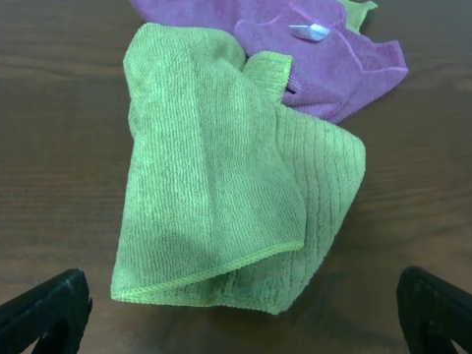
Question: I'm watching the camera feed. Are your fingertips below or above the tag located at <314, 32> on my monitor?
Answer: The fingertips appear below the tag located at <314, 32> in the photo.

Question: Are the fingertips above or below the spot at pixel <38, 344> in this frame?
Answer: The fingertips appear above the spot at pixel <38, 344> in the frame.

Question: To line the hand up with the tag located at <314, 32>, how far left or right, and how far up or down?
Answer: Just 3 inches right and 3 inches up.

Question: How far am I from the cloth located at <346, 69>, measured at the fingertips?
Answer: The cloth located at <346, 69> is 10 inches away.

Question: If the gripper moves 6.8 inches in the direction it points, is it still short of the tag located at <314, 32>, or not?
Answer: Yes.

